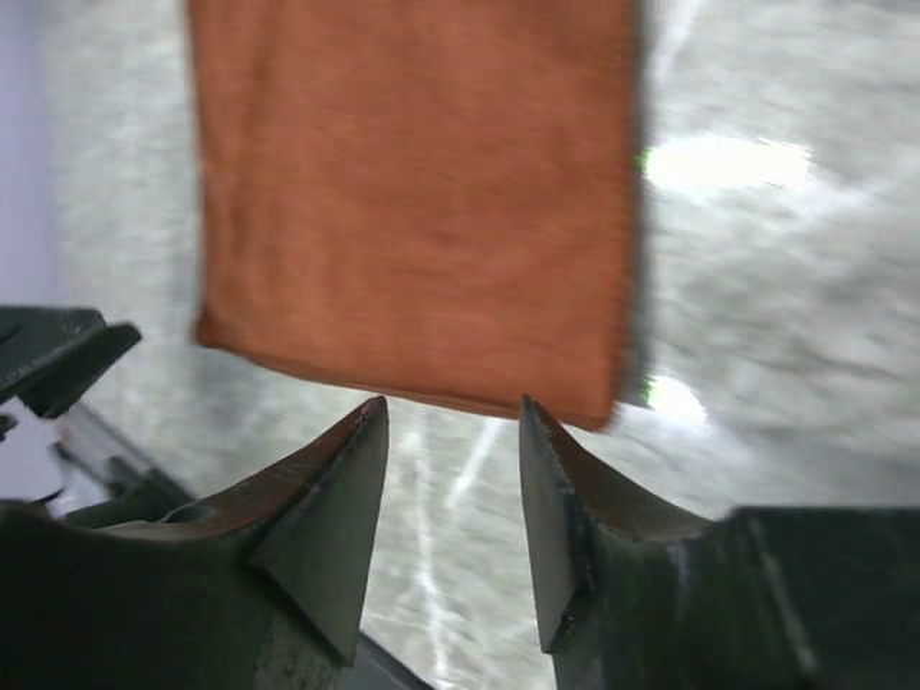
I need to move sideways to line up with the marble at pixel column 781, row 158, and the move is 0.091 metres to the right.
The distance between the camera and the marble at pixel column 781, row 158 comes out to 0.156 metres.
